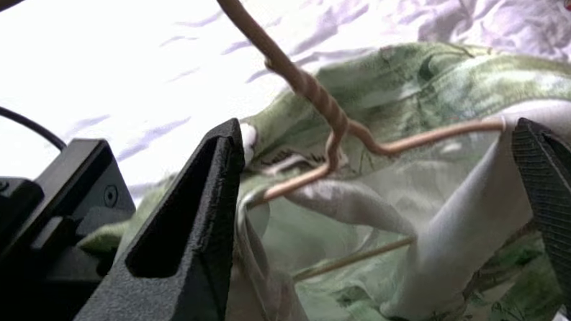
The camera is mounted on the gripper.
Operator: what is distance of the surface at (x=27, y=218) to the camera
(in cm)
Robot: 18.4 centimetres from the camera.
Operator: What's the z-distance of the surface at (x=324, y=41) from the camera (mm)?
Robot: 707 millimetres.
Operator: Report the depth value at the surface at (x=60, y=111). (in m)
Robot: Its depth is about 0.656 metres.
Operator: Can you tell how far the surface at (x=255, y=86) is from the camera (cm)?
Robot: The depth is 67.2 centimetres.
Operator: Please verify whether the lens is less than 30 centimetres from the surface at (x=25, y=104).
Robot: Nope
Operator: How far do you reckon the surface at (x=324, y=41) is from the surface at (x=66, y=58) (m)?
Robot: That's roughly 0.367 metres.
